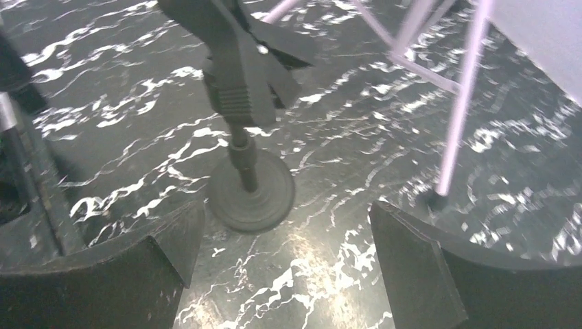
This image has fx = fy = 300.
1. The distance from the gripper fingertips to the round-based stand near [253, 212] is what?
22.8 cm
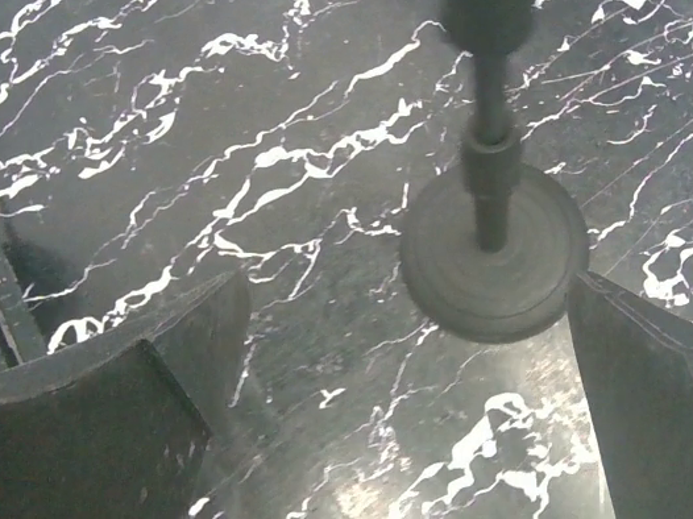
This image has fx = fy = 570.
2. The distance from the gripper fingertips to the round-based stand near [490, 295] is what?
18.9 cm
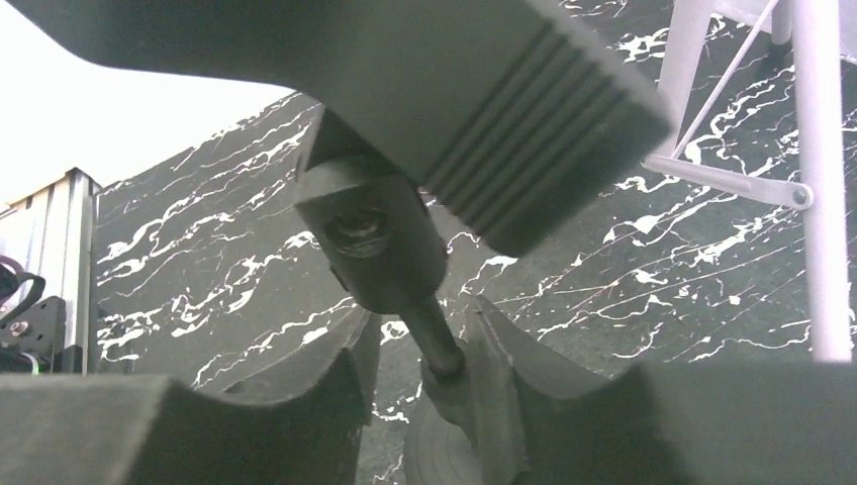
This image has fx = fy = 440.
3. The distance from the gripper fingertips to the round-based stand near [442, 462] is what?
16.8 cm
